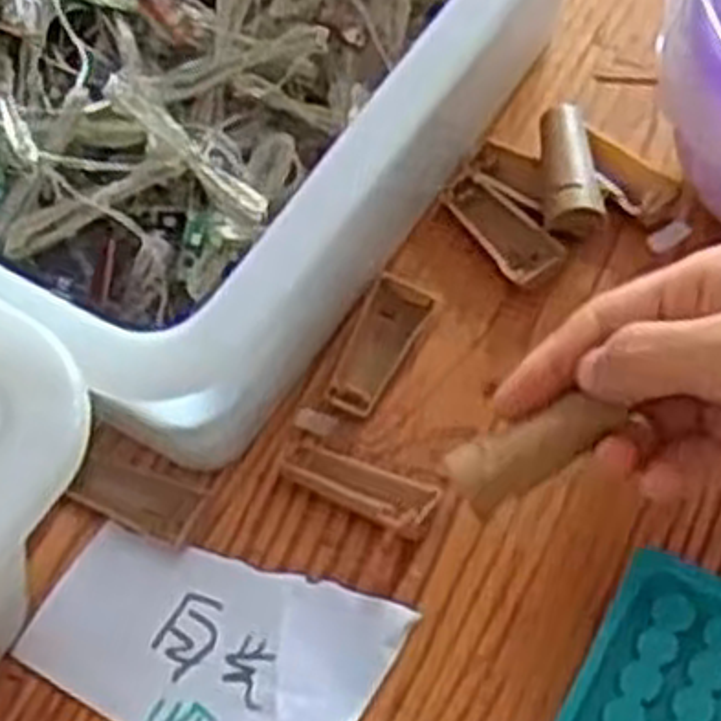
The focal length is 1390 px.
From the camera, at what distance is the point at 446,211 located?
19.11 inches

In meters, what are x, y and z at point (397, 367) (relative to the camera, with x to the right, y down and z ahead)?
(0.012, 0.002, 0.453)

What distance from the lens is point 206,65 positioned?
0.450m

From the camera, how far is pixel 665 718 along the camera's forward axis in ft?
1.259

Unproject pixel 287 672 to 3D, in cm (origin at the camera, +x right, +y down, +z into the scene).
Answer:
(-2.1, 9.1, 40.7)

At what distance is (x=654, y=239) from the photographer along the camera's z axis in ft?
1.581

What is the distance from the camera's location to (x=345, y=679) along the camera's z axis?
406 millimetres

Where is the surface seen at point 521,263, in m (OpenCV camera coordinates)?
(0.055, -0.033, 0.471)

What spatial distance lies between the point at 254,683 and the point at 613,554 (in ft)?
0.376

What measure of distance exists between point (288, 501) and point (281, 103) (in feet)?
0.432

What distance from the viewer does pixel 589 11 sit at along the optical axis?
21.07 inches

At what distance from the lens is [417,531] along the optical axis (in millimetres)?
421

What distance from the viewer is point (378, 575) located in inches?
16.69

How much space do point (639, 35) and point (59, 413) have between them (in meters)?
0.299

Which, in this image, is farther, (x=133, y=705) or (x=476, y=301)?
(x=476, y=301)

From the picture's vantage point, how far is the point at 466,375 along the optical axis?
0.456 m

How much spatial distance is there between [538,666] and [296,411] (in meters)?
0.113

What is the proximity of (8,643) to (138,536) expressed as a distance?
0.049 metres

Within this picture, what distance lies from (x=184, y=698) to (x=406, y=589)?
73 millimetres
